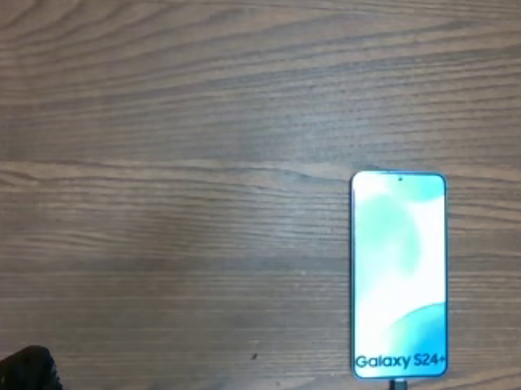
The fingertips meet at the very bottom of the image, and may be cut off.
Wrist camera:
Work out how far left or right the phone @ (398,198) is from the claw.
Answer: Right: 6.6 cm
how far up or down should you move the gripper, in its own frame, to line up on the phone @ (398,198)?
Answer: Down: 10.7 cm
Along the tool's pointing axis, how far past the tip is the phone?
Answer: 28.8 cm
